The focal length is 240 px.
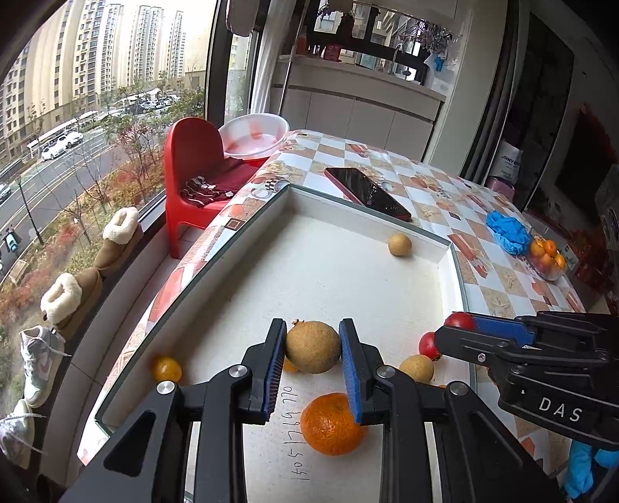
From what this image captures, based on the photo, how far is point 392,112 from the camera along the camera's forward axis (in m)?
1.37

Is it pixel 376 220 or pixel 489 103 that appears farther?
pixel 489 103

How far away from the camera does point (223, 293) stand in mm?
185

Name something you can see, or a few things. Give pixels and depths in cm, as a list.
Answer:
- red chair [193,161]: 78.0 cm
- round tan fruit [313,347]: 10.0 cm
- blue cloth [508,233]: 35.5 cm
- pink basin [254,137]: 124.4 cm
- orange mandarin [333,424]: 9.6 cm
- small tan fruit [416,368]: 13.9 cm

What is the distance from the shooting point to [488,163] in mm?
1305

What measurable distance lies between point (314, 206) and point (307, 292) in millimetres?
119

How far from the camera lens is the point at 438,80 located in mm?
1414

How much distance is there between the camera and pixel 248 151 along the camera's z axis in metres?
1.19

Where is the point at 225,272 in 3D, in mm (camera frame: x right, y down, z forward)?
(-69, 17, 190)

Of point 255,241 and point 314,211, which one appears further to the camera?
point 314,211

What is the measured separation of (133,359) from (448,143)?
179.0 cm

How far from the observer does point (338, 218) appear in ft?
0.93

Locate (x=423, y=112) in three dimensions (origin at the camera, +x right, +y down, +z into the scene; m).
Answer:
(0.770, -0.964, 1.324)

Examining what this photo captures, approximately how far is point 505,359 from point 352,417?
0.08m

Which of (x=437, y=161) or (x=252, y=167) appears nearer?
(x=252, y=167)

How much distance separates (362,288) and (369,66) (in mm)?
2196

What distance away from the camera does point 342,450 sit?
0.09 meters

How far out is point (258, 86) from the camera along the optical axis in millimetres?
1327
